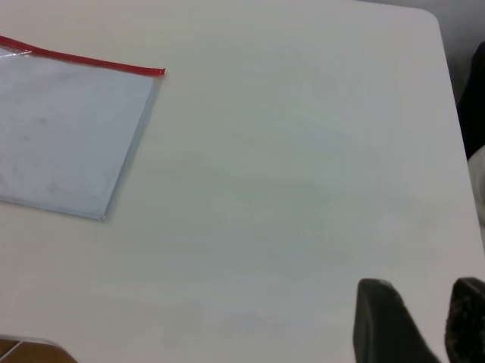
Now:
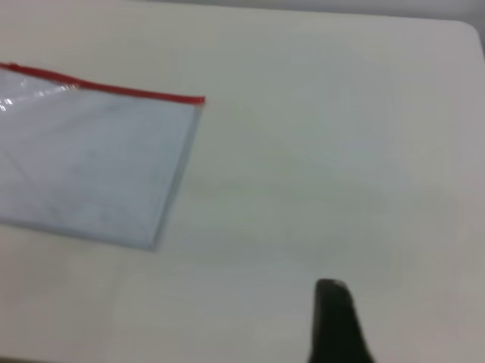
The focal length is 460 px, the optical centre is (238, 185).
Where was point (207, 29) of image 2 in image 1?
[170, 2]
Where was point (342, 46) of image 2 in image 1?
[306, 28]
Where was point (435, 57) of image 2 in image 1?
[396, 44]
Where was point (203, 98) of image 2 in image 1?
[163, 71]
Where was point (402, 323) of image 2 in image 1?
[353, 300]
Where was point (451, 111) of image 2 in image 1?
[408, 97]
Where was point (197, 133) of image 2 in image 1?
[155, 106]
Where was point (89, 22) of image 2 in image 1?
out of view
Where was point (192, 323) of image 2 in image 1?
[142, 297]
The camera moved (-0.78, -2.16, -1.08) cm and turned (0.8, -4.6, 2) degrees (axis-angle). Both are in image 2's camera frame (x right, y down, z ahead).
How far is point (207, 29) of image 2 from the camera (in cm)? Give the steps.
Same point in image 1: (170, 2)
Lens distortion: small
With the camera's turn undone = (170, 2) rotated by (-0.8, 4.6, -2) degrees = (202, 13)
Parallax in y = 13 - 29 = -16 px
Pixels from centre = 13 - 185 = -172 px
Depth = (focal length * move down - pixels from centre * move ahead) / parallax = (460 * (-2.16) - (-172) * (-1.08)) / (-16) = (-993.6 - 185.76) / (-16) = -1179.36 / (-16) = 73.7 cm
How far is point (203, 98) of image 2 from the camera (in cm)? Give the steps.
Same point in image 1: (163, 71)
Lens distortion: small
With the camera's turn undone = (163, 71) rotated by (-0.8, 4.6, -2) degrees = (197, 81)
Parallax in y = 81 - 98 = -17 px
Pixels from centre = 81 - 185 = -104 px
Depth = (focal length * move down - pixels from centre * move ahead) / parallax = (460 * (-2.16) - (-104) * (-1.08)) / (-17) = (-993.6 - 112.32) / (-17) = -1105.92 / (-17) = 65.1 cm
